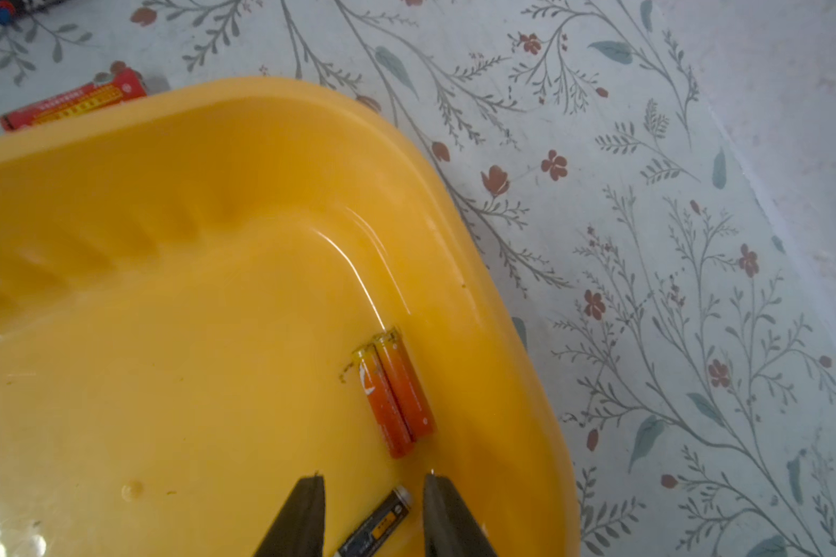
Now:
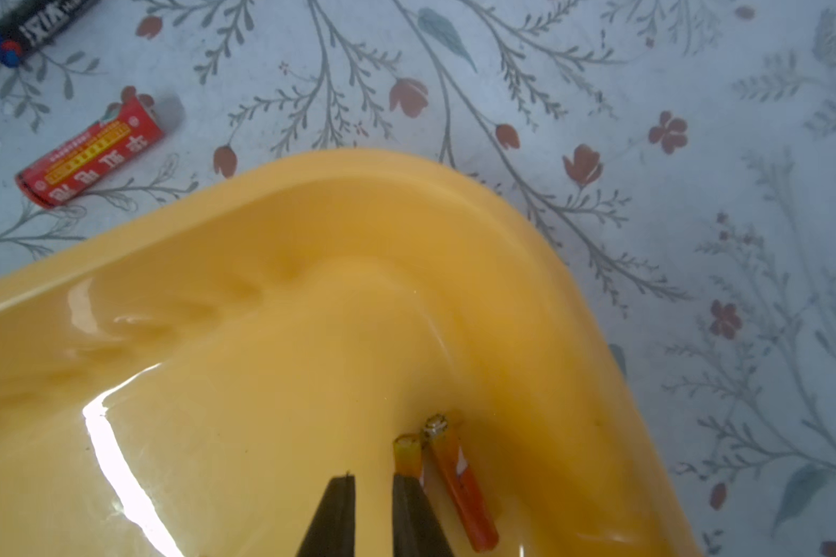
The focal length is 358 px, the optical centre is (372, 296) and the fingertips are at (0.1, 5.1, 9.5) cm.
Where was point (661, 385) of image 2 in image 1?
[551, 351]
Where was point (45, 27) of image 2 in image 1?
out of view
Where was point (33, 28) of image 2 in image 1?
out of view
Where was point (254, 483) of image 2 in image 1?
[195, 413]
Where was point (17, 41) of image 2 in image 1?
[13, 3]
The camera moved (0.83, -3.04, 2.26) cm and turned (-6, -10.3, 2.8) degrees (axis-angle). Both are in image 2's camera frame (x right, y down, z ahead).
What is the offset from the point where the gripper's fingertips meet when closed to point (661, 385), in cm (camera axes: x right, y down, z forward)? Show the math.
Match in image 1: (551, 351)
Lens distortion: small
With the camera's turn undone = (551, 351) rotated by (6, 10.3, -2.8) degrees = (640, 306)
Shift in y = 306 - 385 = -79 px
Pixels from centre = 306 - 296 = 10 px
Depth = (focal length * move down - pixels from centre * move ahead) / shift = (358 * (-3.04) - 10 * 2.26) / (-79) = (-1088.32 - 22.6) / (-79) = -1110.92 / (-79) = 14.1 cm
Right of the camera ~ 11.4 cm
Down from the camera ~ 3.3 cm
From the fingertips = (right, down, depth) - fingertips = (11.4, 3.3, 14.1) - (0.1, 5.1, 9.5) = (11.3, -1.8, 4.6) cm
Is that point where the fingertips would close? no
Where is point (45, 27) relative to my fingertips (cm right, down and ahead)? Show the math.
Match in image 1: out of view, so can't triangulate
Estimated depth ~ 13.1 cm
Right of the camera ~ -12.1 cm
Down from the camera ~ -9.2 cm
From the fingertips = (right, down, depth) - fingertips = (-12.1, -9.2, 13.1) - (0.1, 5.1, 9.5) = (-12.2, -14.3, 3.6) cm
Is that point where the fingertips would close? no
